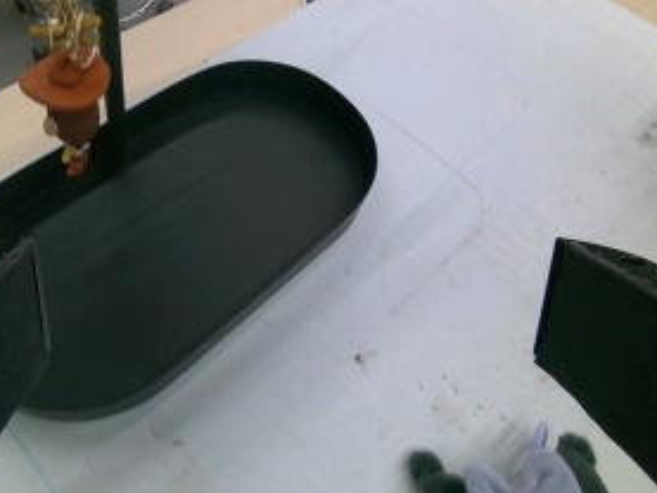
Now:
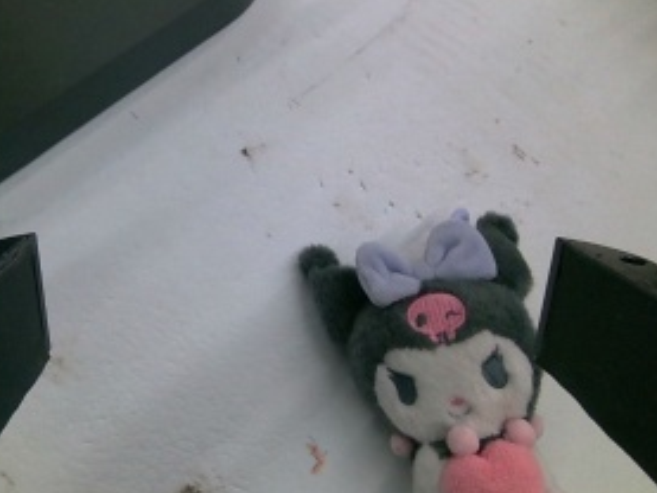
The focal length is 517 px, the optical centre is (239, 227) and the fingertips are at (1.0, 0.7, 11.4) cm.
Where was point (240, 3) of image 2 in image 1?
[348, 222]
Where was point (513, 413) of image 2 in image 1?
out of view
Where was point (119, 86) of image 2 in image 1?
[258, 301]
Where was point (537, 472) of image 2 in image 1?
out of view
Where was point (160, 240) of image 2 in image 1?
[295, 439]
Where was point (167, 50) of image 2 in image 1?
[295, 270]
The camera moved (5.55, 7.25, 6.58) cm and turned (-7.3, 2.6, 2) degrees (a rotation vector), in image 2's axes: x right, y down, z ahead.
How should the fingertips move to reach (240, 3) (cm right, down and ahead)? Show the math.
In image 1: (348, 222)
Lens distortion: small
Corrected for the turn = (348, 222) rotated by (7.3, -2.6, -2) degrees = (323, 153)
Shift in y = 153 - 3 = 150 px
Pixels from centre = 153 - 227 = -74 px
Depth = (focal length * move down - pixels from centre * move ahead) / shift = (517 * 7.25 - (-74) * 6.58) / 150 = (3748.25 - (-486.92)) / 150 = 4235.17 / 150 = 28.2 cm
Right of the camera = (x - centre x) * depth / focal length = (240 - 239) * 28.2 / 517 = 0.1 cm
Down from the camera = (y - centre y) * depth / focal length = (3 - 227) * 28.2 / 517 = -12.2 cm
Offset = (right, down, depth) - fingertips = (0.1, -12.2, 28.2) - (1.0, 0.7, 11.4) = (-0.9, -12.9, 16.8) cm
If I closed now, would that point be between the fingertips? no
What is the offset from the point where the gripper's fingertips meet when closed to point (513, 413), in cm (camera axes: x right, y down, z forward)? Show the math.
In image 1: out of view, so can't triangulate
Depth by eye: about 16.7 cm
Right of the camera = (x - centre x) * depth / focal length = (513 - 239) * 16.7 / 517 = 8.9 cm
Down from the camera = (y - centre y) * depth / focal length = (413 - 227) * 16.7 / 517 = 6.0 cm
Offset = (right, down, depth) - fingertips = (8.9, 6.0, 16.7) - (1.0, 0.7, 11.4) = (7.9, 5.3, 5.3) cm
If I closed now, would that point be between the fingertips? no
